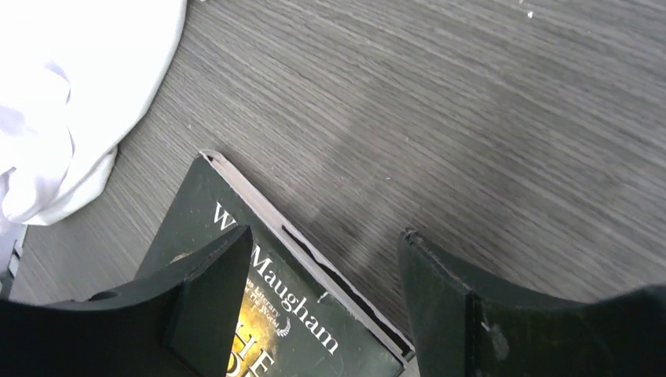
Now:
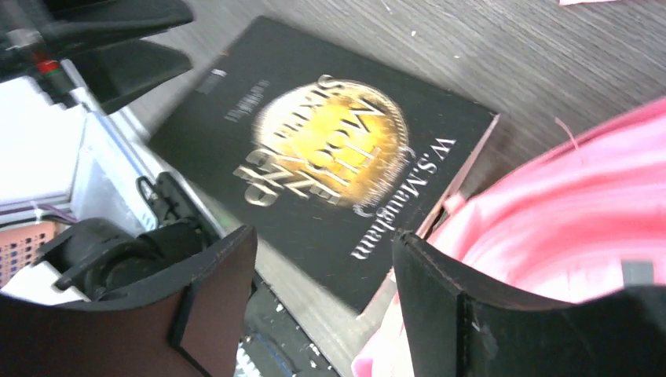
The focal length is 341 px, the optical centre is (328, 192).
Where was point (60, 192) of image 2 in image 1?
out of view
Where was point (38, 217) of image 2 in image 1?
out of view
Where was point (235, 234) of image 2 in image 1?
on the gripper
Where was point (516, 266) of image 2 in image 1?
out of view
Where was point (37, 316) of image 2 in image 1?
on the gripper
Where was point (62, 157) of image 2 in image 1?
out of view
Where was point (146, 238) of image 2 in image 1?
out of view
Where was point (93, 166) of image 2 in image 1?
out of view
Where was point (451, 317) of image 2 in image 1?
on the gripper
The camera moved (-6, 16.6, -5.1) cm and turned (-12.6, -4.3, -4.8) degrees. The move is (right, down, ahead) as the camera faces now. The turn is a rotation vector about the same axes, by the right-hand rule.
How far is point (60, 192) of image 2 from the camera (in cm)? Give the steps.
Same point in image 1: out of view, so can't triangulate
Depth by eye: about 60.9 cm
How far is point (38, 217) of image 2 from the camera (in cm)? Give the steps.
Same point in image 1: out of view, so can't triangulate
Depth by eye: about 58.9 cm
